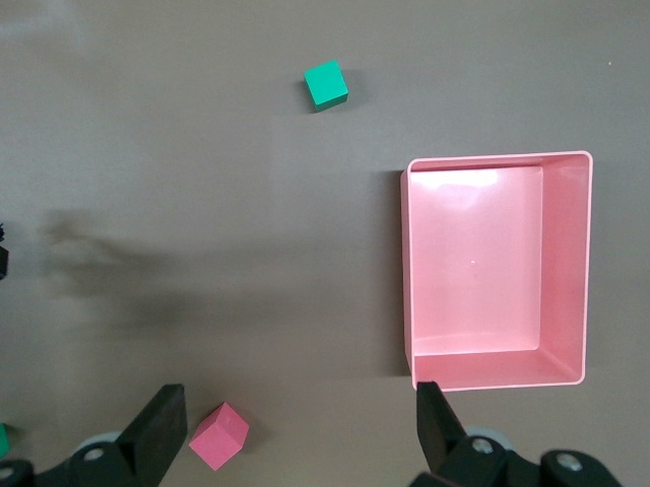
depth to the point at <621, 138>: 59cm
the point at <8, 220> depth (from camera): 62cm
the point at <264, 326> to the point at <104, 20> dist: 52cm
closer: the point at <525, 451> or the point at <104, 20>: the point at <104, 20>
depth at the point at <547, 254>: 60cm
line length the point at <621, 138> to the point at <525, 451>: 54cm
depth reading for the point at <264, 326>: 64cm
